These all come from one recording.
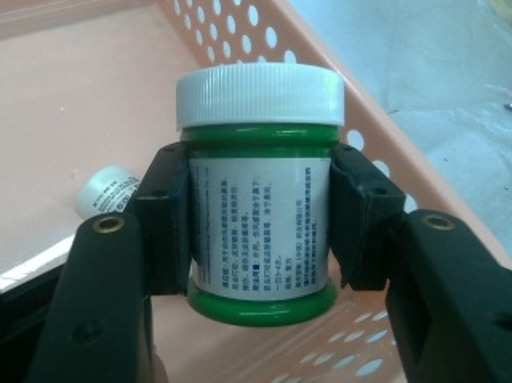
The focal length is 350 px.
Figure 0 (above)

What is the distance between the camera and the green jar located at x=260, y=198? approximately 73 mm
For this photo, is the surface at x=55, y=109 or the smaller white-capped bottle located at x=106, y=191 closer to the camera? the smaller white-capped bottle located at x=106, y=191
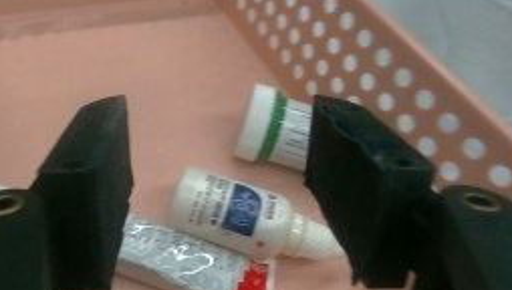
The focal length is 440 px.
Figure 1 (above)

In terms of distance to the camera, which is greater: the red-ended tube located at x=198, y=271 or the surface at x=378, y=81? the surface at x=378, y=81
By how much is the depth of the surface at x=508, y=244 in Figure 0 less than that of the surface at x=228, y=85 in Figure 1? 74 mm
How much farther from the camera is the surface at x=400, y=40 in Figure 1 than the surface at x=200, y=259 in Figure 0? 126 mm
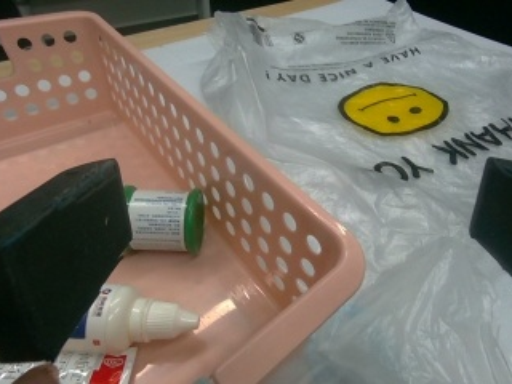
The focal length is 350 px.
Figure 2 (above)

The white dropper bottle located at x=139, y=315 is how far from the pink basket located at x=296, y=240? approximately 81 mm
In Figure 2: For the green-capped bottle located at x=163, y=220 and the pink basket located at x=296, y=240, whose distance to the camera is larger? the green-capped bottle
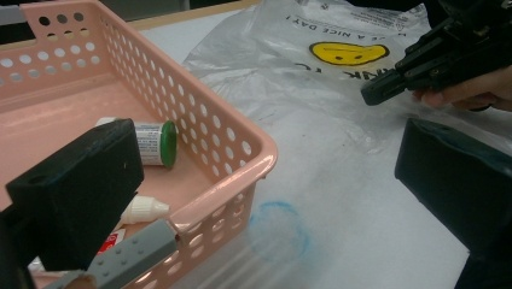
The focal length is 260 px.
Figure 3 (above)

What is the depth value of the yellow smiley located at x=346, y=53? approximately 417 mm
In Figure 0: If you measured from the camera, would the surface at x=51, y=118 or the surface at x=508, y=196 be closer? the surface at x=51, y=118
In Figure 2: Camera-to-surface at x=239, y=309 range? approximately 191 mm
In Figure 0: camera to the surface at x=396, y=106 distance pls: approximately 242 mm
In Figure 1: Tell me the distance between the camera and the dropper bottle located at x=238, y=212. approximately 190 mm
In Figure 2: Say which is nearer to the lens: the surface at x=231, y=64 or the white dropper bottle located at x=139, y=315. the white dropper bottle located at x=139, y=315
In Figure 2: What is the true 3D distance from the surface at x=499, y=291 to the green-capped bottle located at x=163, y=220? approximately 203 mm
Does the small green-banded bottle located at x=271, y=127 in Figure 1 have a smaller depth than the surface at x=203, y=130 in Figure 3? no
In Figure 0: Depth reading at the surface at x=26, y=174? approximately 175 mm
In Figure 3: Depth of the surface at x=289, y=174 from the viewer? approximately 234 mm
